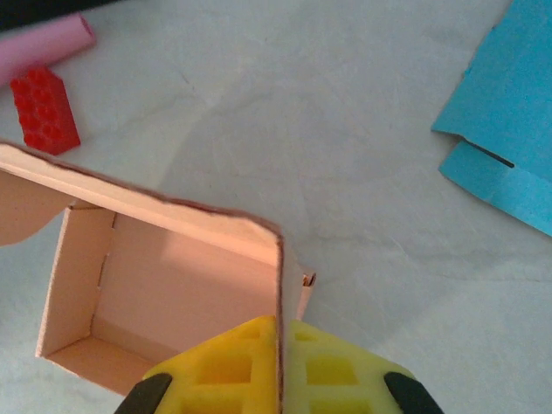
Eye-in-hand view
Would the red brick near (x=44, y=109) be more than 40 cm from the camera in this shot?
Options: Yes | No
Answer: No
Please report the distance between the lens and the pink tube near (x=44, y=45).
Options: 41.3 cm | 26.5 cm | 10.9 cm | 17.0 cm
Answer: 26.5 cm
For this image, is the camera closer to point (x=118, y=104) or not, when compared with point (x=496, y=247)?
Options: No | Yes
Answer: No
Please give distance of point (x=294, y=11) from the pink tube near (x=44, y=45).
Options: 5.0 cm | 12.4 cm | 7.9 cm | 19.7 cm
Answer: 19.7 cm
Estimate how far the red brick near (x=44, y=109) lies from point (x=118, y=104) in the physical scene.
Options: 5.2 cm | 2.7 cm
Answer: 5.2 cm
